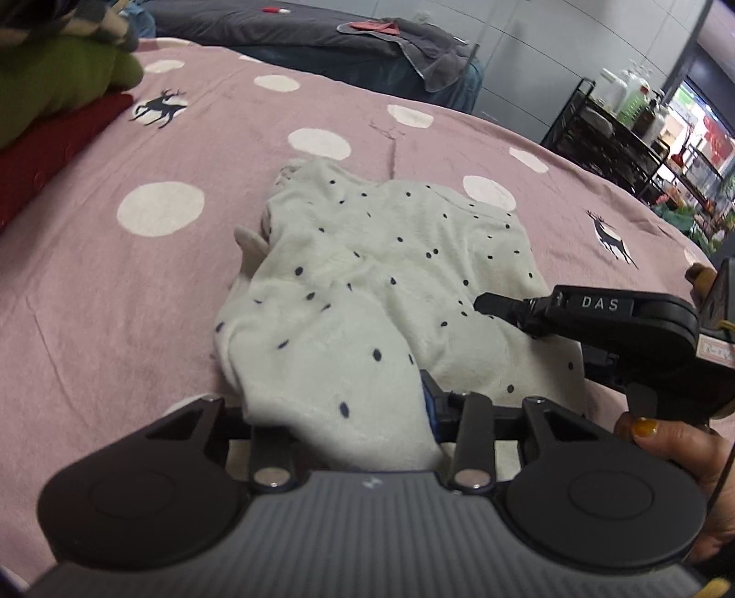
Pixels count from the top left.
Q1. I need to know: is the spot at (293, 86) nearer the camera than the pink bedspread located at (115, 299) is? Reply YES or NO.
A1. NO

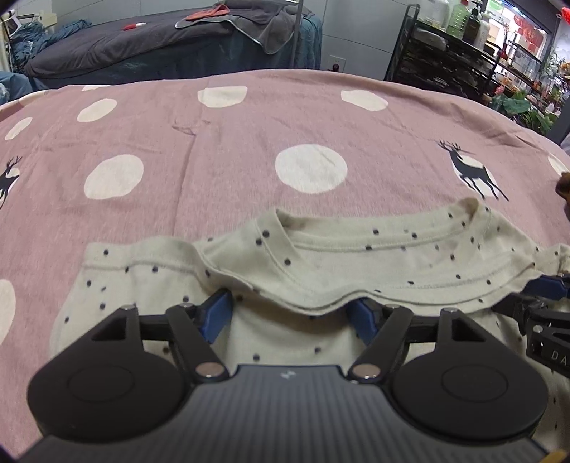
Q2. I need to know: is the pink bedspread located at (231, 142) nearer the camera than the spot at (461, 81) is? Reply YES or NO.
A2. YES

